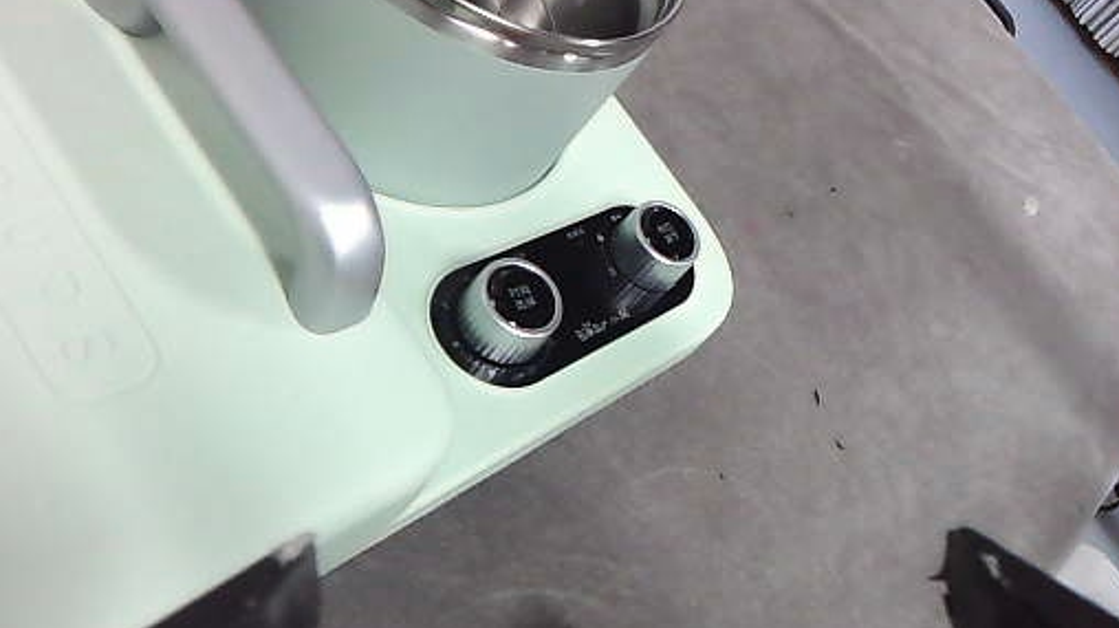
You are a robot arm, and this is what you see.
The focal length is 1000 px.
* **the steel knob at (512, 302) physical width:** 0.03 metres
